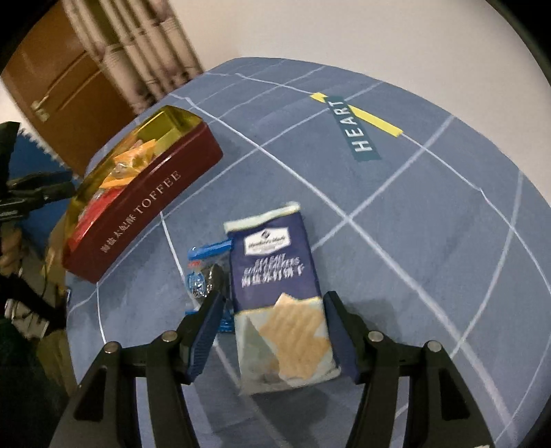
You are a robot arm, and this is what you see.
### closest to cam between the HEART label at [358, 128] and the blue grid cloth at [430, 224]?
blue grid cloth

### So which is further, the small blue-wrapped snack at [203, 276] or the navy sea-salt cracker pack at [276, 276]?
small blue-wrapped snack

### is the navy sea-salt cracker pack at [276, 276] over 0.08 m wide
No

